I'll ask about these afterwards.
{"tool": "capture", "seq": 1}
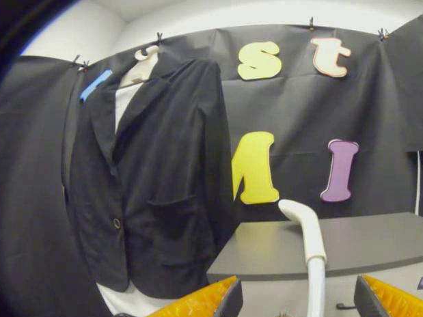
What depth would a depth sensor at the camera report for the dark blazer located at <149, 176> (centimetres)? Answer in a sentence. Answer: Along the camera's viewing axis, the dark blazer located at <149, 176> is 42.4 centimeters out.
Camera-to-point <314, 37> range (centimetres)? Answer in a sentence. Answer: Along the camera's viewing axis, point <314, 37> is 85.6 centimeters out.
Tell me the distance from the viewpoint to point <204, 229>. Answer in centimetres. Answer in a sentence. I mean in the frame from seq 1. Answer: Point <204, 229> sits 39.5 centimeters from the camera.
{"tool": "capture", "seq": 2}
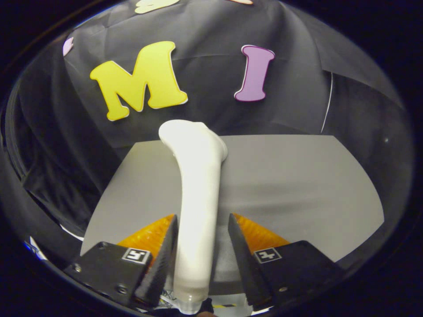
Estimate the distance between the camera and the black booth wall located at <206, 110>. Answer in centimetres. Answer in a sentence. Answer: The range from the camera to the black booth wall located at <206, 110> is 55.3 centimeters.
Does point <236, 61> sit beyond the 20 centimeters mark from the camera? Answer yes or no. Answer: yes
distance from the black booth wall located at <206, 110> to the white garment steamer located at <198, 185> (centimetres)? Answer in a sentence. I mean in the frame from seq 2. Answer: The distance from the black booth wall located at <206, 110> to the white garment steamer located at <198, 185> is 47.3 centimeters.
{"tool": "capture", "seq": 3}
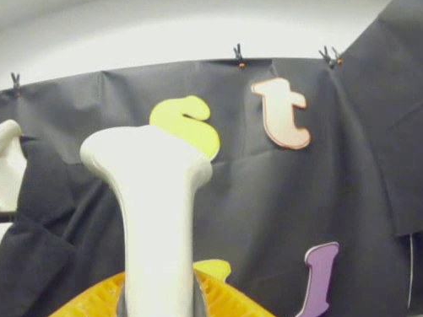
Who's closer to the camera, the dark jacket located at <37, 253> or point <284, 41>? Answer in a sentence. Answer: In this photo, of the dark jacket located at <37, 253> and point <284, 41>, the one closer to the camera is the dark jacket located at <37, 253>.
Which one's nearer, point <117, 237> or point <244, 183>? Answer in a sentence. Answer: Between point <117, 237> and point <244, 183>, the one more in the foreground is point <117, 237>.
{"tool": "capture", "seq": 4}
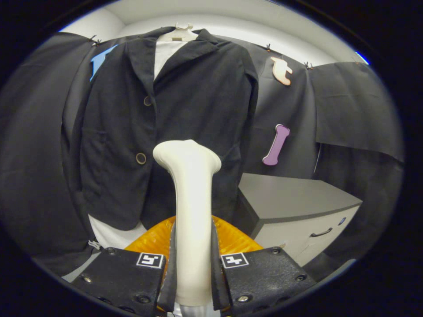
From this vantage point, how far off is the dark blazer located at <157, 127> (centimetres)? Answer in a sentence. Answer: The range from the camera to the dark blazer located at <157, 127> is 24.7 centimeters.
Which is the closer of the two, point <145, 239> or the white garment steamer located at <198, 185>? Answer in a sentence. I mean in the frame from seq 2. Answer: In the comparison between point <145, 239> and the white garment steamer located at <198, 185>, the closer to the camera is point <145, 239>.
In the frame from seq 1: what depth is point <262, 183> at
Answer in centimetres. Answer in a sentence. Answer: The estimated depth of point <262, 183> from the camera is 84.9 centimeters.
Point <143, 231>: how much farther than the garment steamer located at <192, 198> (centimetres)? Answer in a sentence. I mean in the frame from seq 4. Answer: The depth of point <143, 231> exceeds that of the garment steamer located at <192, 198> by 14.2 centimeters.
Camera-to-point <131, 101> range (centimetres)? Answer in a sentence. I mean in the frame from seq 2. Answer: The distance between the lens and point <131, 101> is 46.8 centimeters.
